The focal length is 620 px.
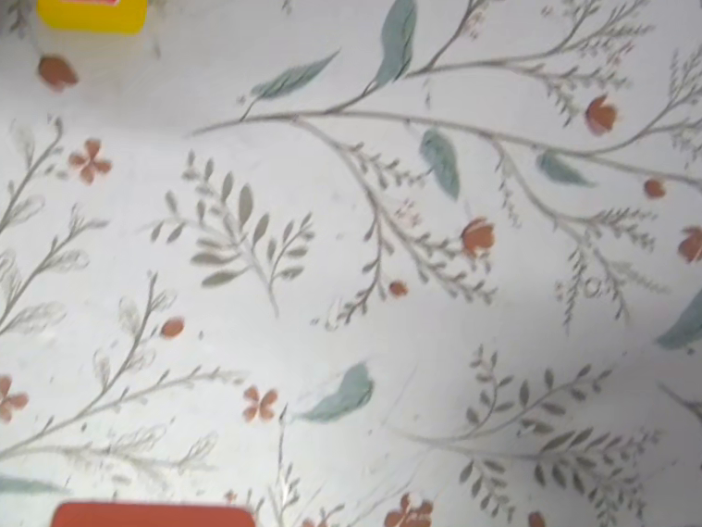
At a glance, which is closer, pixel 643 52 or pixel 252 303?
pixel 252 303

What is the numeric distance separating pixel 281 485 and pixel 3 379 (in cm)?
9.9

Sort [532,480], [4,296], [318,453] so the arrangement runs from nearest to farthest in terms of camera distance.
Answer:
[4,296]
[318,453]
[532,480]

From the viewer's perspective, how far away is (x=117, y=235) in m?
0.18

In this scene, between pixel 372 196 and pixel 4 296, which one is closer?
pixel 4 296

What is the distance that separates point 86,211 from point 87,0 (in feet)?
0.19

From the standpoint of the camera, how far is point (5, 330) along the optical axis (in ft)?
0.57

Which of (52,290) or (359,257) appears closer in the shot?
(52,290)

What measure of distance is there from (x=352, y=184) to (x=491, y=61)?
57mm

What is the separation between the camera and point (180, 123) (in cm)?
18.2

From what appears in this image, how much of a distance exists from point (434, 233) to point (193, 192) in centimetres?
8.0

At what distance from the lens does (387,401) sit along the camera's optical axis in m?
0.22

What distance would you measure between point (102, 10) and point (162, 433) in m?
0.12

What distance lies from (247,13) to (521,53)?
8.9 cm

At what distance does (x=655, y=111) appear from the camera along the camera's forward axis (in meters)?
0.24

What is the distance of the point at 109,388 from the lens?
0.19m

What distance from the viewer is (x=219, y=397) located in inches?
7.99

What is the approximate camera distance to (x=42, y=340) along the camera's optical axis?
179 mm

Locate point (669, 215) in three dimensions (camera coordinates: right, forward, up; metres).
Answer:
(0.100, 0.248, 0.016)

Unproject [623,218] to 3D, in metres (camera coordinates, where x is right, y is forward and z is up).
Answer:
(0.085, 0.242, 0.015)

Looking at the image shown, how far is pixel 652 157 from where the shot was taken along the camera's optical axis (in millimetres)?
242

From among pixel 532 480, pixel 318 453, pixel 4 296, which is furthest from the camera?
pixel 532 480

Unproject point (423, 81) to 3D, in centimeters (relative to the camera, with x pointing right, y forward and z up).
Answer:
(2.0, 20.9, 5.4)
